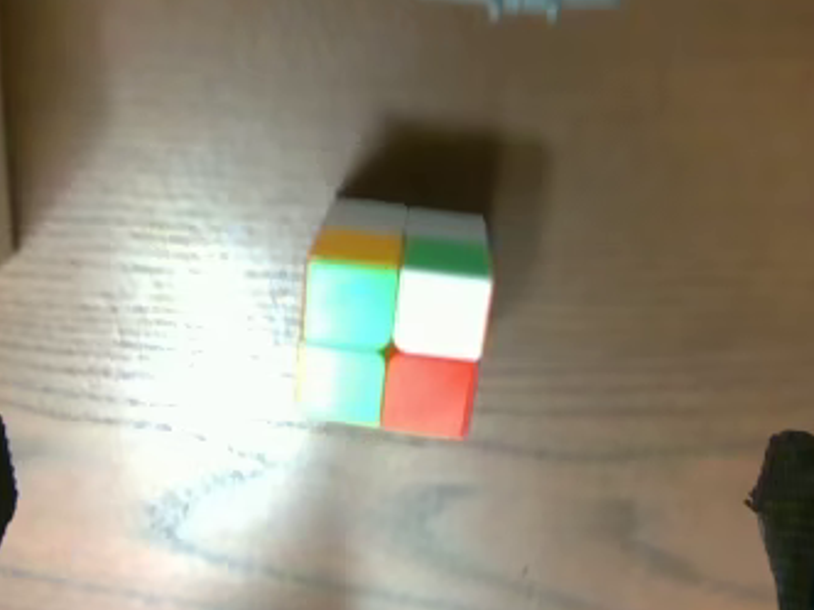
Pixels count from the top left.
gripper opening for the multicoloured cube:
1.9 inches
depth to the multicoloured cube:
8.4 inches
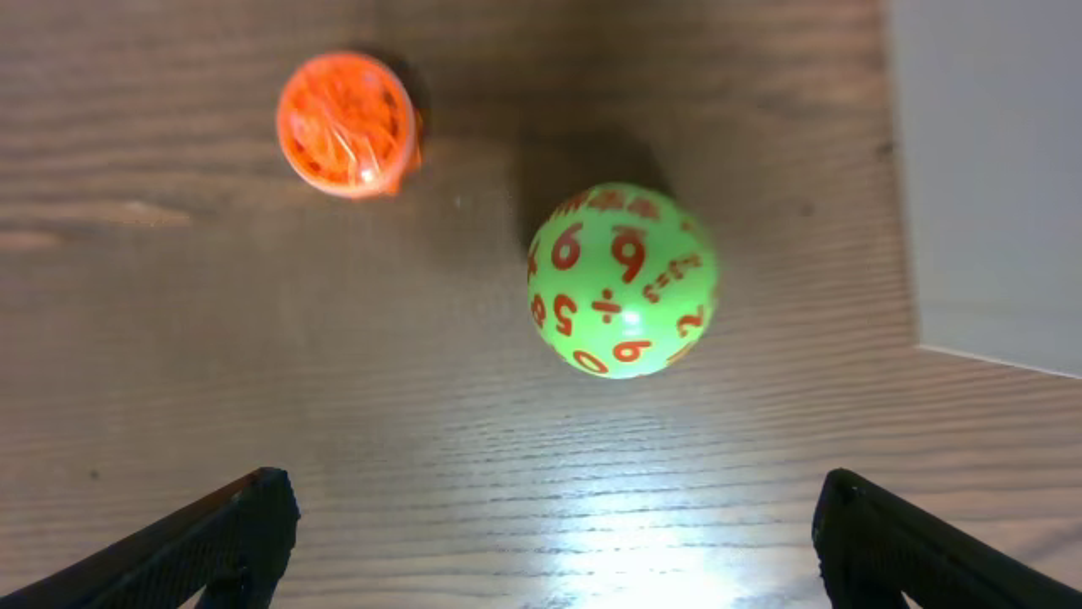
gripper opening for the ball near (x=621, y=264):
2.4 inches
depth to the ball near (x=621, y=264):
6.3 inches
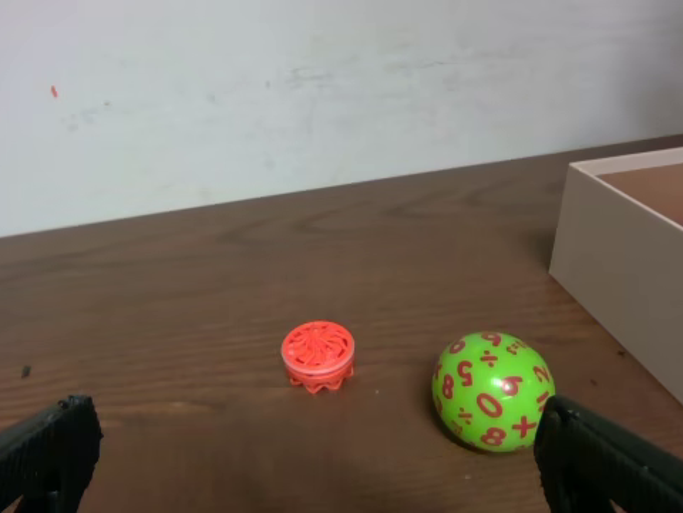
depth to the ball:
9.2 inches
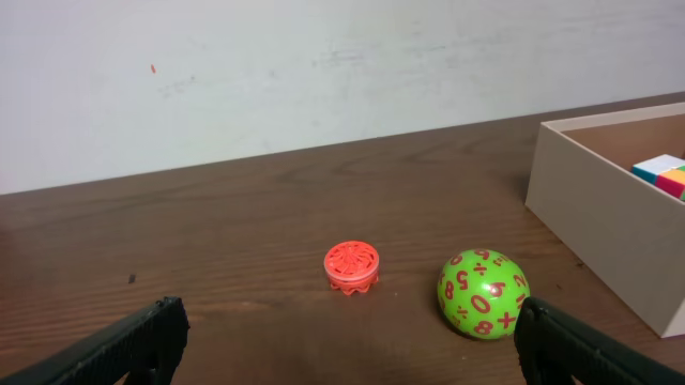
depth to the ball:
9.2 inches
